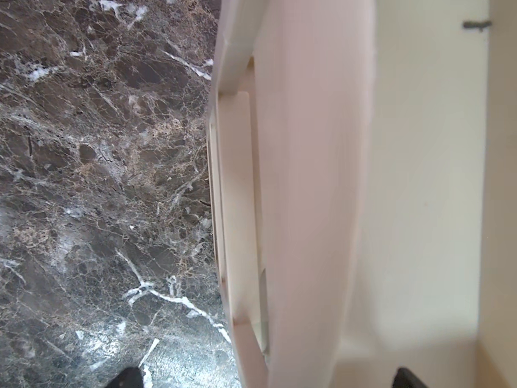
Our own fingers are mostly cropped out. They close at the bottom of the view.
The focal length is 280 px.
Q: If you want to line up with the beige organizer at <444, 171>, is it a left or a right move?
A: Right, judging by the image.
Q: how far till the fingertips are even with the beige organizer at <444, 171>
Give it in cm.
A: Approximately 4.7 cm.
